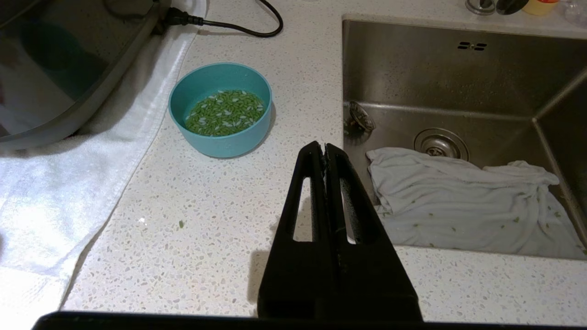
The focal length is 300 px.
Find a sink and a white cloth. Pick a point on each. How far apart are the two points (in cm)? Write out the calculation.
Sink: at (458, 86), depth ≈ 60.1 cm
White cloth: at (467, 201), depth ≈ 56.1 cm
Difference across the image ≈ 23.1 cm
Depth difference = 60.1 − 56.1 = 4.0 cm
Straight-line distance = √(difference across the image² + depth difference²) = √(23.1² + 4.0²) = 23.4 cm
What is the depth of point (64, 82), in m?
0.27
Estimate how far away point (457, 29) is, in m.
0.50
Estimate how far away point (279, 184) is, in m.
0.34
